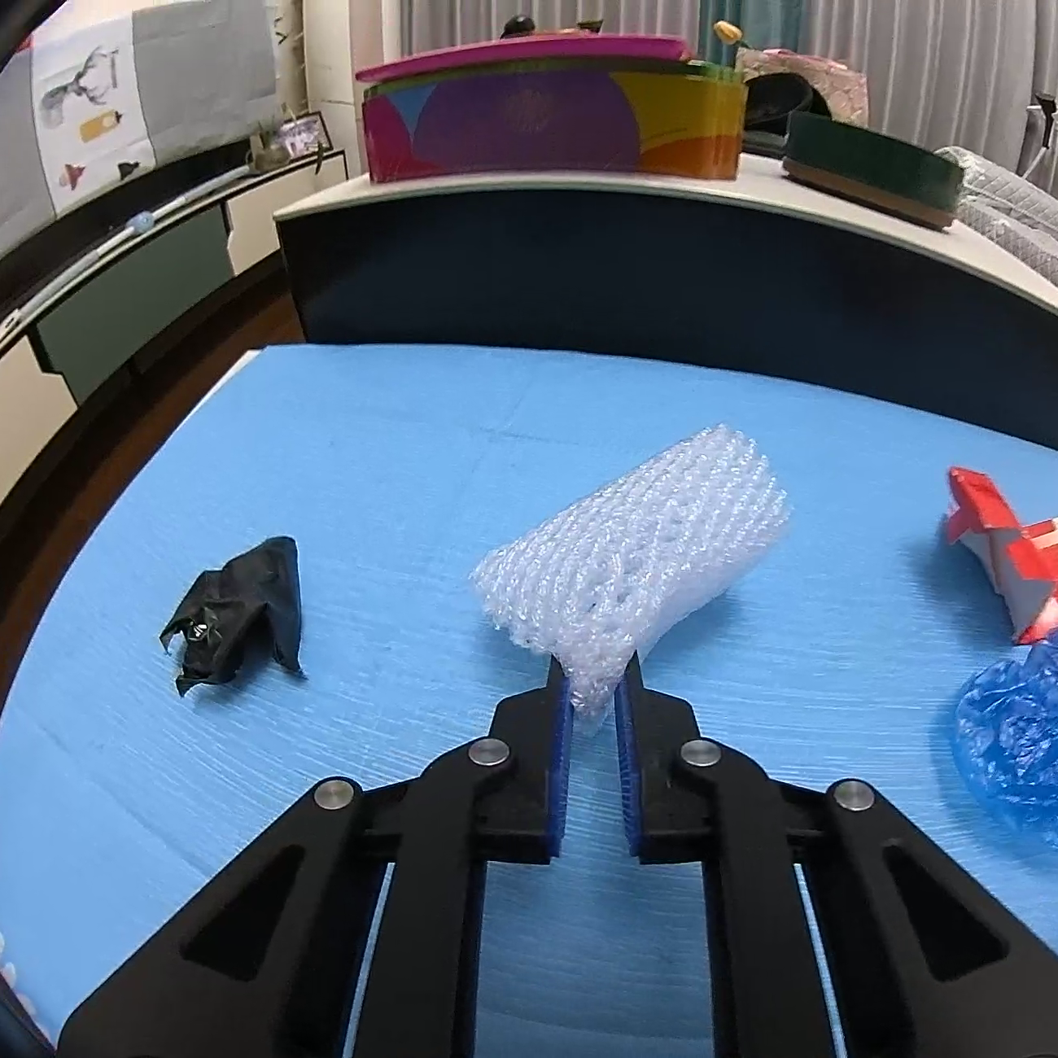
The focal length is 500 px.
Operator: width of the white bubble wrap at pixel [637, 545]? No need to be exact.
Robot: Around 4 centimetres across.
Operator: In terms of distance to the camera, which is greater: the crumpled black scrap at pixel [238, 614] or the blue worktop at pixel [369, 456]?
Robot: The farther one is the blue worktop.
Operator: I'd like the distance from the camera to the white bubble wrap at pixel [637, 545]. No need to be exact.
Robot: Its depth is about 12 centimetres.
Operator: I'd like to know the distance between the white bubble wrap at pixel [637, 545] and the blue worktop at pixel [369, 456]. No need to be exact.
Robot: ~15 centimetres
